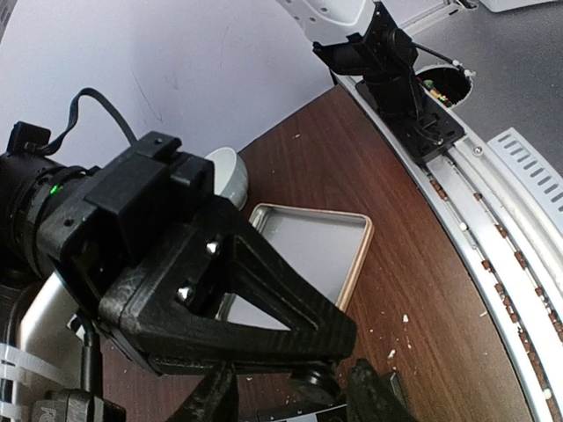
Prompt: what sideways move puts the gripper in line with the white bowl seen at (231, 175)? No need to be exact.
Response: left by 81 millimeters

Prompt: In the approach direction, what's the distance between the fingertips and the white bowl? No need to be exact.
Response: ~310 millimeters

